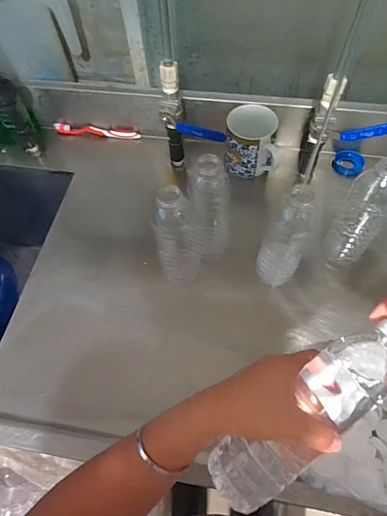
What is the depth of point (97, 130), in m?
0.752
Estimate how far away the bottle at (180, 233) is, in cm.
51.0
